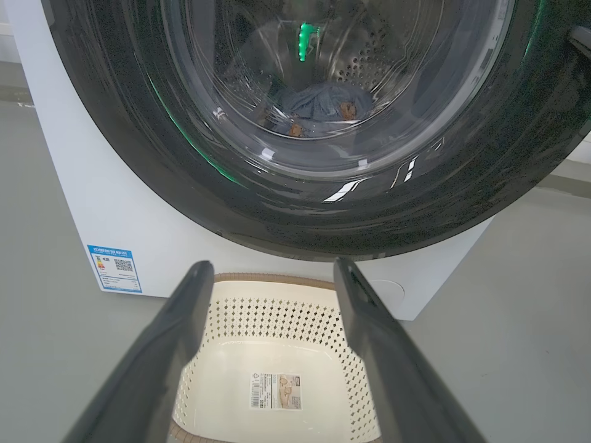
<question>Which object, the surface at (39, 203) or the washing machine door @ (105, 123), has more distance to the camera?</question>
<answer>The surface at (39, 203)</answer>
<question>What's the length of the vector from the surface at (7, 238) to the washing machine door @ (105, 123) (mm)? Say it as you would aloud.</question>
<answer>Four hundred sixty-four millimetres</answer>
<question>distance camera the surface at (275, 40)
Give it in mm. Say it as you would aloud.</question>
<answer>Two hundred ninety-nine millimetres</answer>
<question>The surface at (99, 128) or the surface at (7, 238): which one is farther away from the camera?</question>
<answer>The surface at (7, 238)</answer>
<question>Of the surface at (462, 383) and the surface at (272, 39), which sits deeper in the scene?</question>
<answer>The surface at (462, 383)</answer>
